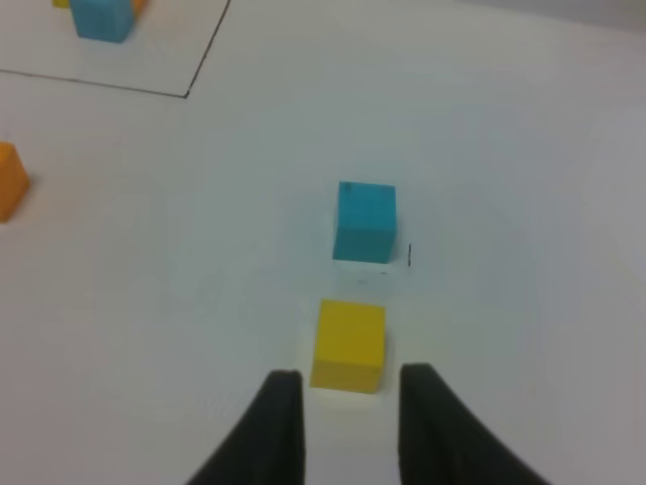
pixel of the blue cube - x=363, y=219
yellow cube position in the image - x=348, y=341
